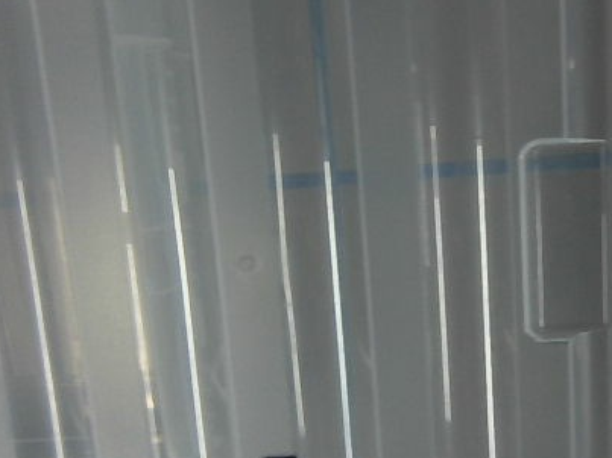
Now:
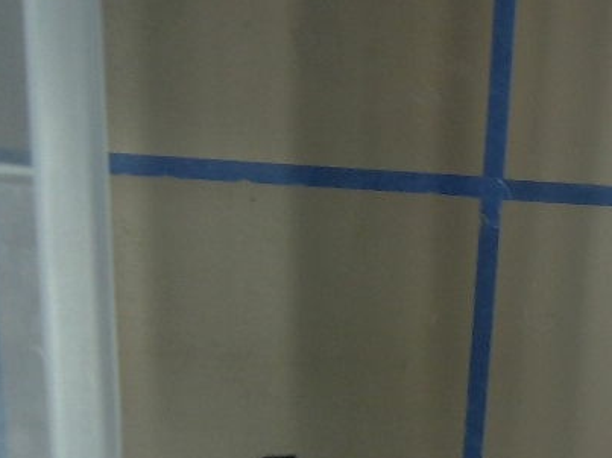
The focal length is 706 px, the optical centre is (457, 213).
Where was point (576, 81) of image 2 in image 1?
out of view
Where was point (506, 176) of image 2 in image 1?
out of view
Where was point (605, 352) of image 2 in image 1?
out of view
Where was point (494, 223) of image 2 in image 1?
out of view
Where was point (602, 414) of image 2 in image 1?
out of view
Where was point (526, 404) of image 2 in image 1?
out of view
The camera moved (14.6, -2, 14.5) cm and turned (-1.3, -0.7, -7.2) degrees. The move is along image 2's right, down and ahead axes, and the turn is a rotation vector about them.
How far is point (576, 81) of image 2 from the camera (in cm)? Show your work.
In image 1: out of view, so can't triangulate
Depth by eye: about 32.1 cm
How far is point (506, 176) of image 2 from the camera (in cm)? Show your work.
In image 1: out of view, so can't triangulate
Depth by eye: about 32.9 cm
